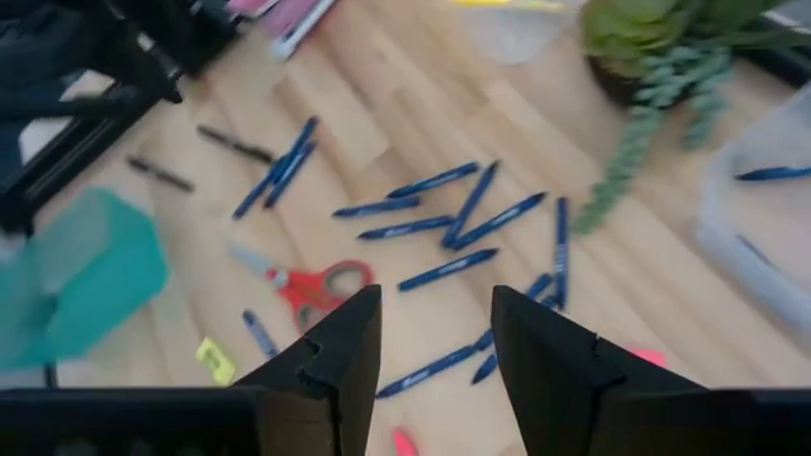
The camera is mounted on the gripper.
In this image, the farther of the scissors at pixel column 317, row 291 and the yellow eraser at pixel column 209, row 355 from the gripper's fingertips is the yellow eraser.
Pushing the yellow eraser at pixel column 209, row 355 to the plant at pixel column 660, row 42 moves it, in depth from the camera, closer
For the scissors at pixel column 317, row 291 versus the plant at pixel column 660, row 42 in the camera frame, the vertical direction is down.
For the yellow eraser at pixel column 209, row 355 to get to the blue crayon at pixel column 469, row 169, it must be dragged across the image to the right.
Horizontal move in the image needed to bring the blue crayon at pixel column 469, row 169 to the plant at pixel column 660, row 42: right.
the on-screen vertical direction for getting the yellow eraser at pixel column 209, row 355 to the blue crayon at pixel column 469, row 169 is up
